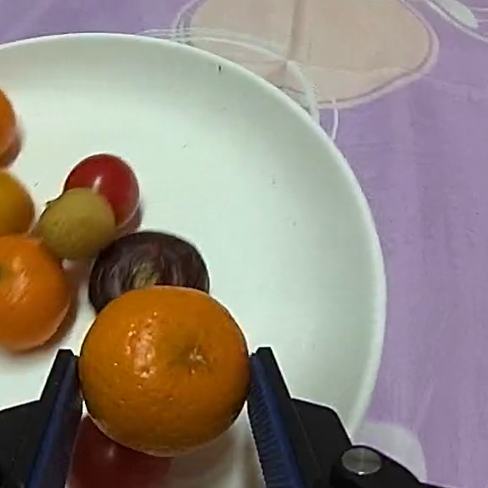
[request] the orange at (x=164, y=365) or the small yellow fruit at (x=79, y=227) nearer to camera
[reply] The orange.
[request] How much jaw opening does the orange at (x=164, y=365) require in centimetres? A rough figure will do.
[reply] 4 cm.
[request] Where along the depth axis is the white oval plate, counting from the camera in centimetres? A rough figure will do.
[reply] 21 cm.
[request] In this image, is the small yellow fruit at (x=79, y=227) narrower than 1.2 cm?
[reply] Nope.
